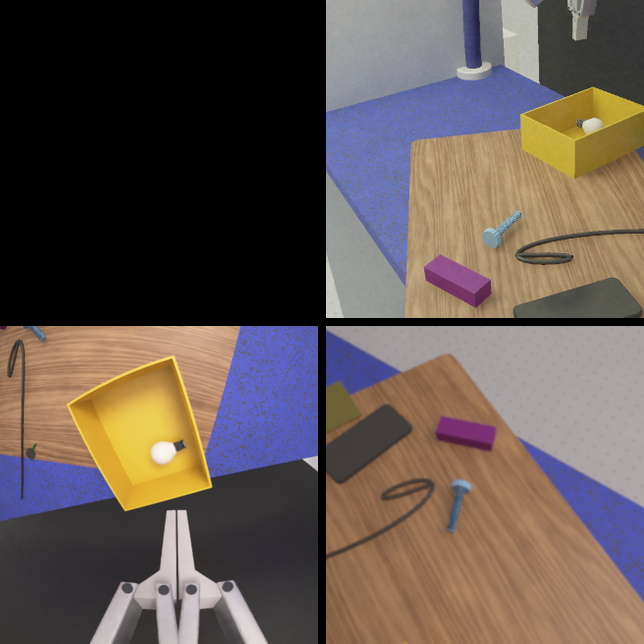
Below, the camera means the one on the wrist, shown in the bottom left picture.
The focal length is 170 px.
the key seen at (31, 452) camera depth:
29.1 centimetres
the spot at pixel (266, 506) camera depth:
36.9 centimetres
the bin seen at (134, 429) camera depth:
26.5 centimetres
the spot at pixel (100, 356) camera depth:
19.9 centimetres
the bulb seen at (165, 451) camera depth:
24.7 centimetres
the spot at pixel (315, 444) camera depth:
24.9 centimetres
